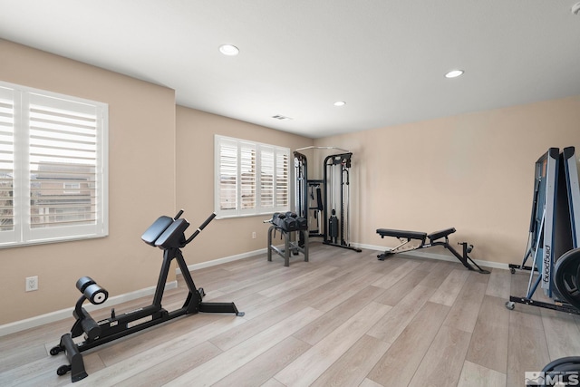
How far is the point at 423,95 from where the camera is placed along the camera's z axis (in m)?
3.27

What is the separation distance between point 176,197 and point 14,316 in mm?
1918

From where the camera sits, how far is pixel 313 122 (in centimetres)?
461

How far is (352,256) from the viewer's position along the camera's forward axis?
14.8 feet

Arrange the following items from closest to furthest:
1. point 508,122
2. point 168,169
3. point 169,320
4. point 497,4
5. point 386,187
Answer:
point 497,4 → point 169,320 → point 168,169 → point 508,122 → point 386,187

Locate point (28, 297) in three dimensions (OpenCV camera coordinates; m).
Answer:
(-2.29, 0.91, 2.18)

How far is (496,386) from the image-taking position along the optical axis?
4.90ft

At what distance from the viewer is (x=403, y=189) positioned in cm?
465

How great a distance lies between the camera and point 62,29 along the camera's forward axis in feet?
6.34

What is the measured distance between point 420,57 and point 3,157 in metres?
3.73

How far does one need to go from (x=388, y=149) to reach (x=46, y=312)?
5.24 m

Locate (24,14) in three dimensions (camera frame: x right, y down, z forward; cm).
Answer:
(-189, -127, 177)

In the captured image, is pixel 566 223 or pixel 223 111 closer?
pixel 566 223

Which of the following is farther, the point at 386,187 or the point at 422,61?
the point at 386,187

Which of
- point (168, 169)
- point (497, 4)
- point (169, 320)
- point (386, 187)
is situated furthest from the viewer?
point (386, 187)

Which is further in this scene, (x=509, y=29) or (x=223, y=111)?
(x=223, y=111)

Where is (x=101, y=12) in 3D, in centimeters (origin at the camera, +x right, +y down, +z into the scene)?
(-132, -127, 174)

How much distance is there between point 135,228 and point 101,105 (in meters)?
1.33

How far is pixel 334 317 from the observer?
2338 millimetres

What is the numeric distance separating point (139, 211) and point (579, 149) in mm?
5532

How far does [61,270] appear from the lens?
233 cm

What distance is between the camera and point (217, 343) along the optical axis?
194cm

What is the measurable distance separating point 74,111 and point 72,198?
0.84m
